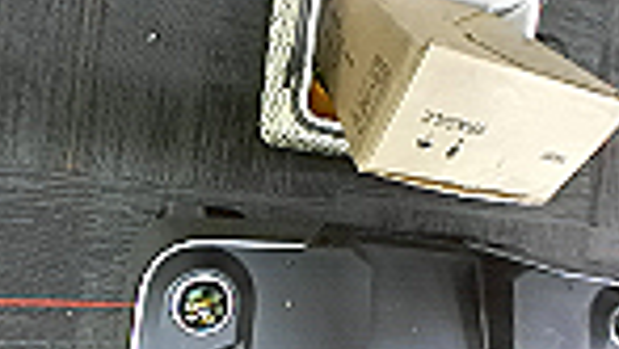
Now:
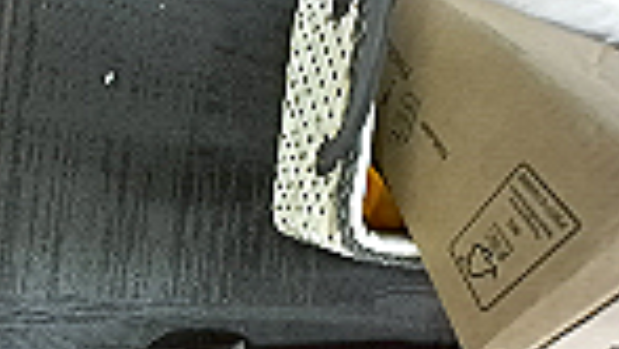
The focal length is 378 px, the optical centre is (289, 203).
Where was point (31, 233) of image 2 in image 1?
[104, 134]
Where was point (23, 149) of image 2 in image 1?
[99, 79]
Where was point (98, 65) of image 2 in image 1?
[145, 27]
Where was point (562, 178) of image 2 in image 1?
[387, 55]
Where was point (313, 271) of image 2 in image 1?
[289, 172]
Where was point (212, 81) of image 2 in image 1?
[218, 40]
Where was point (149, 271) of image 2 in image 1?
[178, 163]
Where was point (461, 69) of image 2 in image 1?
[360, 16]
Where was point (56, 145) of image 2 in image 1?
[119, 78]
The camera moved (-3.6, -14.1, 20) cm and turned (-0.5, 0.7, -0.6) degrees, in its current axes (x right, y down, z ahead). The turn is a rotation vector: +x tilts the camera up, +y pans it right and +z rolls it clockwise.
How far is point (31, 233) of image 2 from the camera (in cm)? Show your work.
Same point in image 1: (104, 134)
Lens distortion: small
Corrected for the turn = (104, 134) rotated by (0.5, -0.7, 0.6) degrees = (99, 128)
Shift in y = 128 - 233 = -105 px
Pixels from centre = 128 - 203 = -75 px
Depth = (focal length * move down - pixels from centre * move ahead) / shift = (378 * (-14.1) - (-75) * 20) / (-105) = (-5329.8 - (-1500)) / (-105) = -3829.8 / (-105) = 36.5 cm
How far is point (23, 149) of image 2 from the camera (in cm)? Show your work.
Same point in image 1: (99, 79)
Lens distortion: small
Corrected for the turn = (99, 79) rotated by (0.5, -0.7, 0.6) degrees = (94, 73)
Shift in y = 73 - 149 = -76 px
Pixels from centre = 73 - 203 = -130 px
Depth = (focal length * move down - pixels from centre * move ahead) / shift = (378 * (-14.1) - (-130) * 20) / (-76) = (-5329.8 - (-2600)) / (-76) = -2729.8 / (-76) = 35.9 cm
